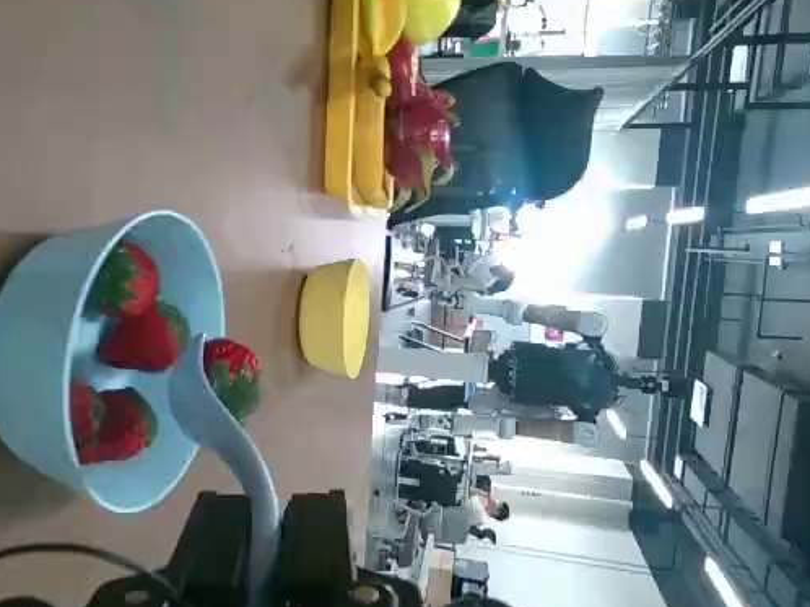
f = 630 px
Swinging the camera right or left: which one points it more away from the blue bowl located at x=41, y=337? Right
Sliding the strawberry located at x=147, y=340 straight sideways out of the frame, which way is the longer trip, left or right? Right
